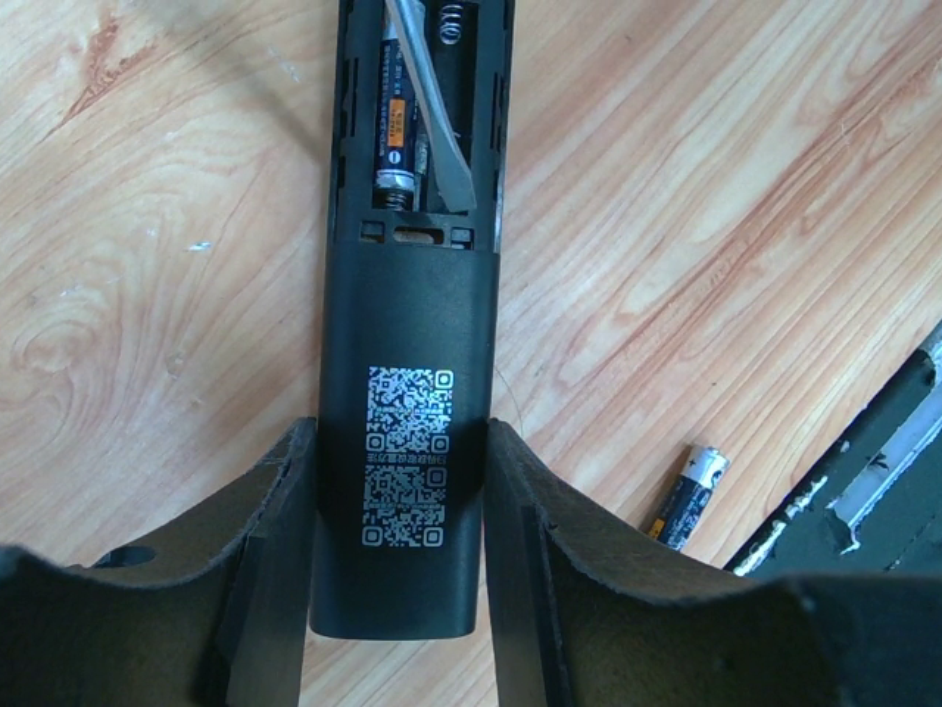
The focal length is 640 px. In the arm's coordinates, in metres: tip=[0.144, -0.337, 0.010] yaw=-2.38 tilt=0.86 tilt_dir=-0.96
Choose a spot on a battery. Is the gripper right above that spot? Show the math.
Battery: at (705, 467)
Where the gripper would land: (401, 434)
Gap right in the image ≈ 0.082 m
Gap up in the image ≈ -0.010 m
Image right, in the arm's axes = (cos(yaw), sin(yaw)) = (cos(-2.38), sin(-2.38)) = (-0.724, -0.690)
Image up, in the arm's axes = (-sin(yaw), cos(yaw)) = (0.690, -0.724)
Move = gap right · image right + gap up · image up = 0.082 · (-0.724, -0.690) + (-0.010) · (0.690, -0.724) = (-0.066, -0.049) m
Goal = tip + move = (0.144, -0.337) + (-0.066, -0.049) = (0.078, -0.386) m
Distance to move = √((-0.066)² + (-0.049)²) = 0.082 m
Lined up (within 0.02 m)? 0.082 ≥ 0.02, so no
